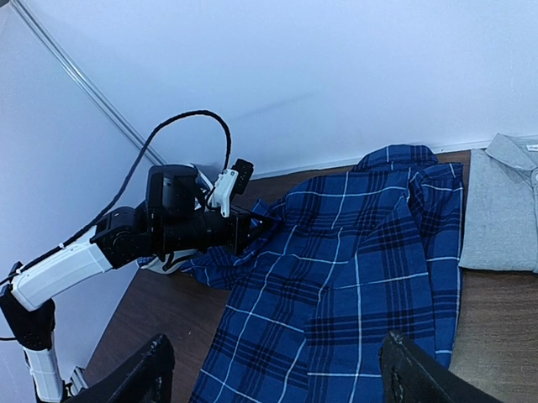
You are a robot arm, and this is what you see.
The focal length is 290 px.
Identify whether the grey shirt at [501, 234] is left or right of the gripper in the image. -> Right
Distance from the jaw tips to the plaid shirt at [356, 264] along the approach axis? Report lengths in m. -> 0.246 metres
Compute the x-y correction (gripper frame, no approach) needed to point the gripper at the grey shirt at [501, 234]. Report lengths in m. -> Right: 0.283 metres, then down: 0.063 metres
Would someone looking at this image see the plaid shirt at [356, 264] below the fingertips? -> No
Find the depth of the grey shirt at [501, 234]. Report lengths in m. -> 0.275 metres
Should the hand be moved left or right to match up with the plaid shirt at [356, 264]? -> Right
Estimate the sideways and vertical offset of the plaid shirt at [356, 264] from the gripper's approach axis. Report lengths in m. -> Right: 0.112 metres, then down: 0.145 metres
